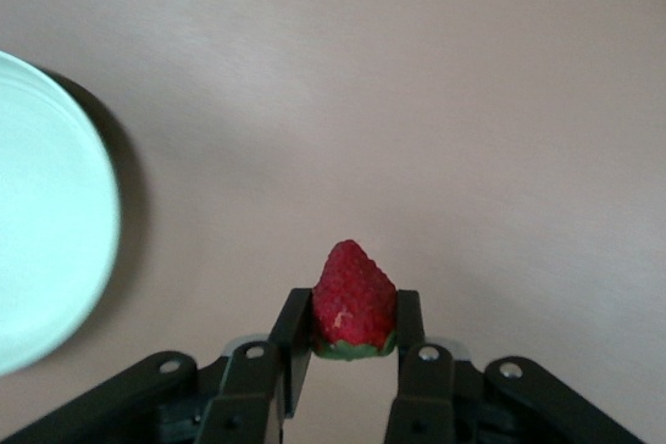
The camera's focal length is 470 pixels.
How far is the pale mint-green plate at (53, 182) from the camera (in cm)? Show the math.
Actual size ≈ 15.8 cm
Endpoints: (54, 82), (54, 349)
Apparent size = 349 − 82 = 267 px
Distance = focal length × actual size ÷ apparent size = 470 × 15.8 ÷ 267 = 27.8 cm
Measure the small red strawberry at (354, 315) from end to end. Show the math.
Actual size ≈ 3.9 cm
Endpoints: (354, 242), (354, 358)
Apparent size = 358 − 242 = 116 px
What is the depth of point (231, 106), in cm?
30.0
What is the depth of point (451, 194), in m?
0.30
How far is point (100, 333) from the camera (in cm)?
30.1
